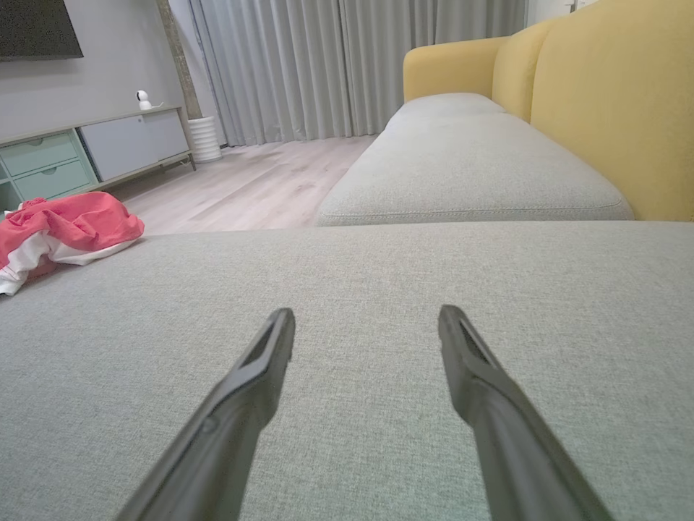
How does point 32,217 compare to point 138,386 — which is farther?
point 32,217

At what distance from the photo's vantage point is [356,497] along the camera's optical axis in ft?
0.522

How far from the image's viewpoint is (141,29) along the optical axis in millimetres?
2968

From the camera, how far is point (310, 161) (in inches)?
112.25

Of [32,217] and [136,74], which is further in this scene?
[136,74]

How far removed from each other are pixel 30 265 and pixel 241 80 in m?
3.927

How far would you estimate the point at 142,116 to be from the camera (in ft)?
8.288

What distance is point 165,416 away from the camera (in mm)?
215

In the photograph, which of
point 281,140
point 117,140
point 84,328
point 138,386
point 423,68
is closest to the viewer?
point 138,386

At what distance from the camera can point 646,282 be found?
0.883 ft

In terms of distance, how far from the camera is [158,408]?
8.70 inches

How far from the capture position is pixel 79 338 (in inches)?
11.79

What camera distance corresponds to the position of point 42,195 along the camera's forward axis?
74.67 inches

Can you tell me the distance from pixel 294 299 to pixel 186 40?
4232 millimetres

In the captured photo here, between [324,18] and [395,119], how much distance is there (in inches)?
89.94

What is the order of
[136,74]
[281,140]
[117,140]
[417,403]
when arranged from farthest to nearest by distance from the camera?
[281,140] > [136,74] > [117,140] > [417,403]

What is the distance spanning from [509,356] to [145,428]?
0.748ft

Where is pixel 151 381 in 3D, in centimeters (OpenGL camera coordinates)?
(-13.4, -8.3, -24.2)

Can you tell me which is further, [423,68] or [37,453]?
[423,68]

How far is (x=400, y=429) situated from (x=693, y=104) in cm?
60.7

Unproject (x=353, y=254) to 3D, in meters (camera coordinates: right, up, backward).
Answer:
(0.007, 0.006, -0.371)

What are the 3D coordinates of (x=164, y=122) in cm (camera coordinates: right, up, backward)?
(-134.7, 101.5, -274.7)

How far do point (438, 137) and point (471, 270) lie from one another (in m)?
0.768
